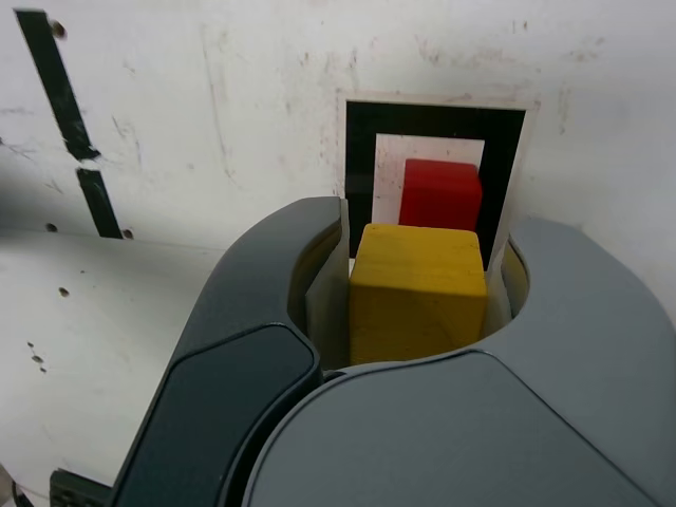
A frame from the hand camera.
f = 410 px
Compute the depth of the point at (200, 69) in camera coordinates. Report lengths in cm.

Somewhere near 23.2 cm.

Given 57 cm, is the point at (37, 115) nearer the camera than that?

Yes

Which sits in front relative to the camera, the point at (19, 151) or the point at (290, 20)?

Pretty sure it's the point at (290, 20).

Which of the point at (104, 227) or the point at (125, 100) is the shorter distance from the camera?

Going with the point at (125, 100).

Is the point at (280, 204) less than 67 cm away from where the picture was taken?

Yes

